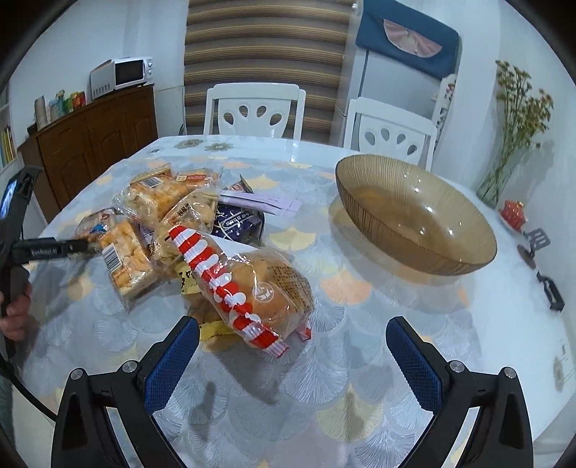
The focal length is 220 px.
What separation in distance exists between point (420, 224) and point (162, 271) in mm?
374

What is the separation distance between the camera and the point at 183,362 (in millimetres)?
84

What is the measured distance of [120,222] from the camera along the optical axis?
0.187m

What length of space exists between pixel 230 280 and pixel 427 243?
1.013 ft

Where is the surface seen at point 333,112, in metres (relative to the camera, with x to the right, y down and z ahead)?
(0.345, -1.109, 1.436)

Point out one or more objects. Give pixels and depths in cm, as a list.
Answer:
- table (360, 360): 17.2 cm
- snacks (173, 230): 14.0 cm
- bun pack (252, 288): 12.2 cm
- bowl (414, 216): 33.5 cm

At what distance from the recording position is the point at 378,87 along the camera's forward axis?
31.46 inches

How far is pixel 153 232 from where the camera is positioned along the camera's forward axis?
0.613 feet

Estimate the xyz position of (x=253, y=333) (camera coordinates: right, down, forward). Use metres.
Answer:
(-0.018, 0.039, 0.107)

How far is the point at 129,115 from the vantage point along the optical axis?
101.4 cm

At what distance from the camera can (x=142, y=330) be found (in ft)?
0.550

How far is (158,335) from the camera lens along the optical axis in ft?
0.551

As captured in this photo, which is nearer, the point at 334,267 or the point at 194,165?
the point at 334,267

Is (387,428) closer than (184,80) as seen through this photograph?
Yes

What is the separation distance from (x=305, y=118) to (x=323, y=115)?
147mm

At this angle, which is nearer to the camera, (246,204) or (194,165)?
(246,204)

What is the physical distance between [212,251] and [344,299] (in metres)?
0.141

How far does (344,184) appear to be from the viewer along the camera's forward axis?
299 mm
